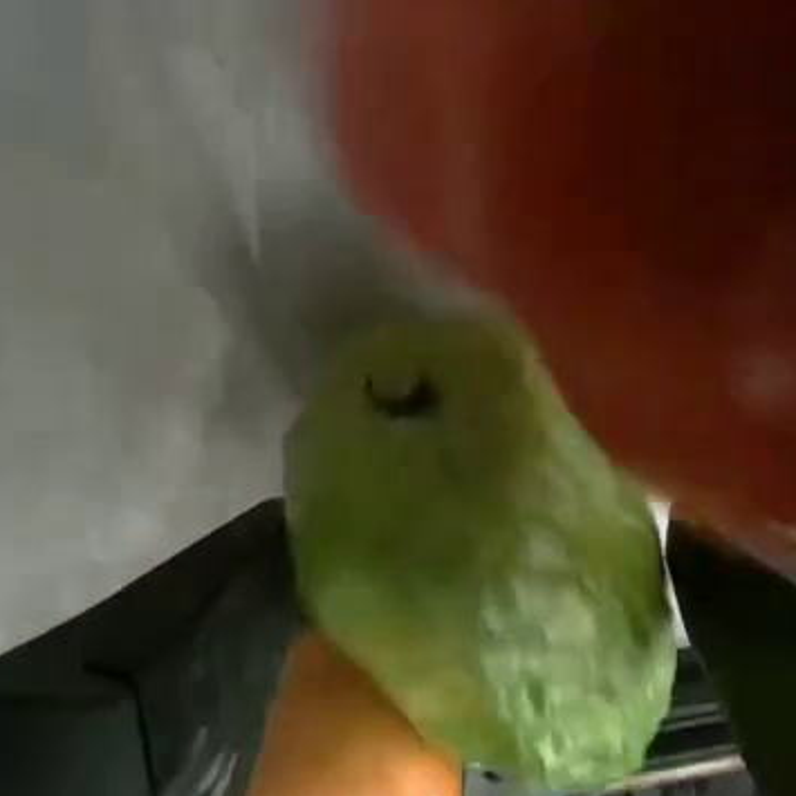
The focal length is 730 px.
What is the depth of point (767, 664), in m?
0.080
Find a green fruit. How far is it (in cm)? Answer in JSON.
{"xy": [476, 570], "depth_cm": 8.7}
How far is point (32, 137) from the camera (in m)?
0.084
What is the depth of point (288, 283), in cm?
10.6
